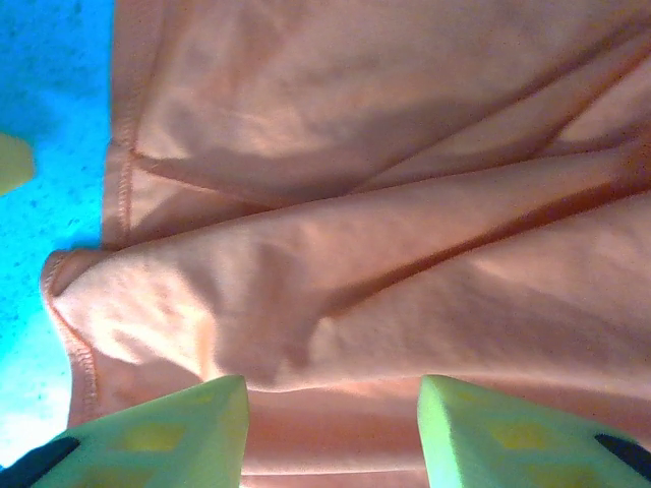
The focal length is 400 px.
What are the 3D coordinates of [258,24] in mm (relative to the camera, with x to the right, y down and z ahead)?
(-30, -98, 174)

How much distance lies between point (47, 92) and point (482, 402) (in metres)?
0.241

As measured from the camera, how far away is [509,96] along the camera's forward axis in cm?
16.0

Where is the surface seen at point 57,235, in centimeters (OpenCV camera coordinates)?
(-15.1, -0.7, 22.0)

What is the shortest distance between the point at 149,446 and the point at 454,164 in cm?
15.0

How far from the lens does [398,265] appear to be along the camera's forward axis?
0.181m

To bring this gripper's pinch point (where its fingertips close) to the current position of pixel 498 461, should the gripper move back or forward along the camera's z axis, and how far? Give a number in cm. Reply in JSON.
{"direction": "back", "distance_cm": 3.6}

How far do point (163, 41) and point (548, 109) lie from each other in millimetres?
172

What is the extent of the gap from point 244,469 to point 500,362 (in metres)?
0.152

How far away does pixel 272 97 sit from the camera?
17.9 cm

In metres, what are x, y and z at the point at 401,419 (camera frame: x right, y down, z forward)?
(0.038, 0.087, 0.202)

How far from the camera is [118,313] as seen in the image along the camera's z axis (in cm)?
21.0

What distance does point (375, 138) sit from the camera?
174 millimetres

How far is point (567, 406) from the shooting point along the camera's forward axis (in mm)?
179

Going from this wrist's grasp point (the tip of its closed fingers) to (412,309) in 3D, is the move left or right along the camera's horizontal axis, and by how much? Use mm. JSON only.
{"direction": "right", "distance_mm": 36}

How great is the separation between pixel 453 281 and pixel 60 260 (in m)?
0.209

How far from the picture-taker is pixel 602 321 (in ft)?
0.531

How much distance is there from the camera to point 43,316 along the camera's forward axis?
23.5cm

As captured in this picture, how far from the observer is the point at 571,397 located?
7.00 inches

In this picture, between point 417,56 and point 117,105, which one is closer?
point 417,56

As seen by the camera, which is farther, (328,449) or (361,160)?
(328,449)

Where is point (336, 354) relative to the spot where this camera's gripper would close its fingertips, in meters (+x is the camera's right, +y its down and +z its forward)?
(0.003, 0.014, 0.090)

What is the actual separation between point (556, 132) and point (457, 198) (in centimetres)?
4.6

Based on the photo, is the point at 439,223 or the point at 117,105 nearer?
the point at 439,223

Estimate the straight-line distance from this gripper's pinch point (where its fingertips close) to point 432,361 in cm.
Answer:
9.1
